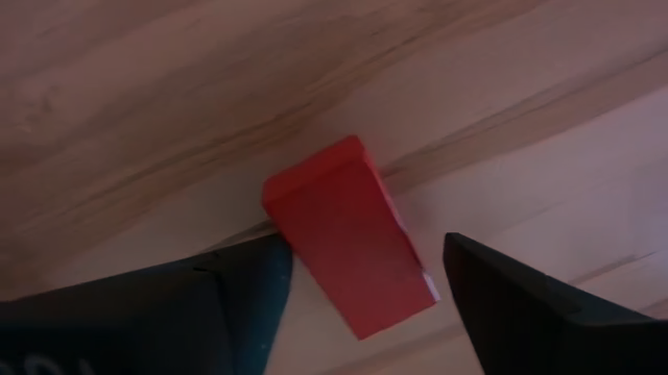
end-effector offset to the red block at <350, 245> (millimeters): 6 left / 8 up / 11 back
